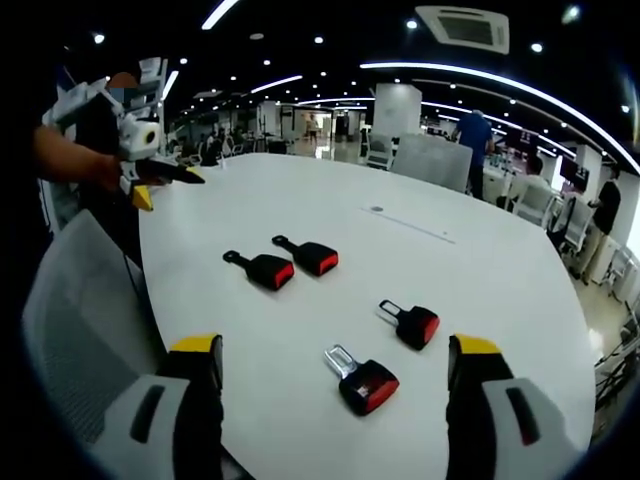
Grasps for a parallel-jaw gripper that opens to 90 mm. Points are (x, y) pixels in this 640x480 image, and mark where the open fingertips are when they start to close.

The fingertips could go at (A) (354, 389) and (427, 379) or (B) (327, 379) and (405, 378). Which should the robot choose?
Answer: B

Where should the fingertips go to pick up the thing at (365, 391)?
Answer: [[345, 367], [389, 411]]

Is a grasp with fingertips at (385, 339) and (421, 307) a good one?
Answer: Yes

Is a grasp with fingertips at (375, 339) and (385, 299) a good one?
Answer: No

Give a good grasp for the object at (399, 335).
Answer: [[397, 346], [407, 305]]

